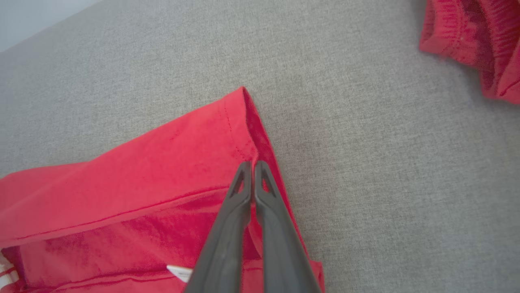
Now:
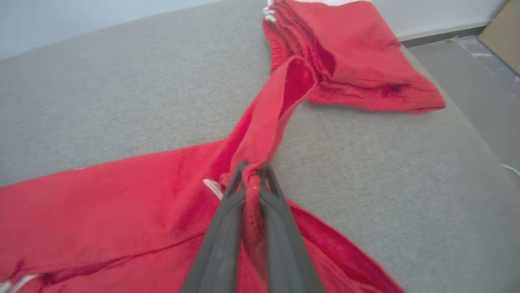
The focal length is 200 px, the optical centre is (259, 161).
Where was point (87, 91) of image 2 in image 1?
[163, 64]
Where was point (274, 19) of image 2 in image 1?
out of view
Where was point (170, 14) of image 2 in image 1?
out of view
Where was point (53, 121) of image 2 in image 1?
[130, 103]
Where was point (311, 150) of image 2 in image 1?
[481, 175]
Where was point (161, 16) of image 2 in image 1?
out of view
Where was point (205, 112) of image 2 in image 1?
[319, 101]
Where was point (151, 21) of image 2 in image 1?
out of view
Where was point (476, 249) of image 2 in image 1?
out of view
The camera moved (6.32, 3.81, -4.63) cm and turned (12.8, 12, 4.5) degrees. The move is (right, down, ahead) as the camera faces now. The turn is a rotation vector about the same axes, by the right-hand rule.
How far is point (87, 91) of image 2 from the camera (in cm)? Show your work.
Match in image 1: (163, 64)
Lens distortion: small
Corrected for the turn = (163, 64) rotated by (-12.8, -12, -4.5) degrees = (109, 115)
Disparity in y = 115 − 91 = 24 px
Pixels from centre = 115 − 161 = -46 px
Depth = (focal length × move down − pixels from centre × move ahead) ÷ disparity = (200 × 3.81 − (-46) × (-4.63)) ÷ 24 = (762 − 212.98) ÷ 24 = 549.02 ÷ 24 = 22.9 cm
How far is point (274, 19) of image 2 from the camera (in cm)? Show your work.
Match in image 1: out of view, so can't triangulate
Depth ≈ 21.0 cm
